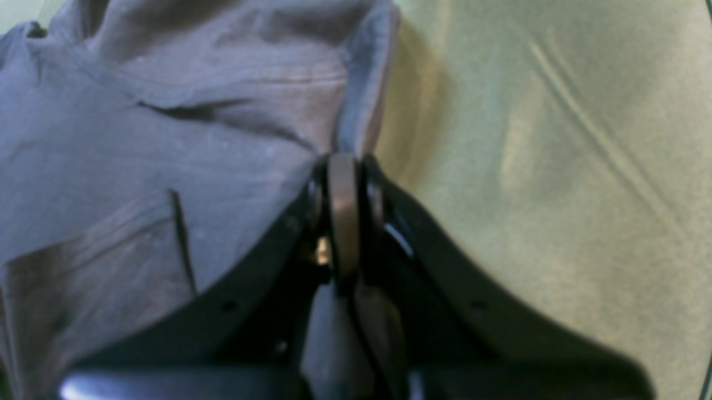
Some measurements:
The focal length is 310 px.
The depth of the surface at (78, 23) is 6.2in.
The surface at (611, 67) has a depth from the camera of 4.1in.
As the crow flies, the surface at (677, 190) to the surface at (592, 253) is 1.3in.
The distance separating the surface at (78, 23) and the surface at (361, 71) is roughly 6.2in.
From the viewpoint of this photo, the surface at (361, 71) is 4.8in away.
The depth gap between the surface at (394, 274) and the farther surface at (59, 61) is 2.7in.
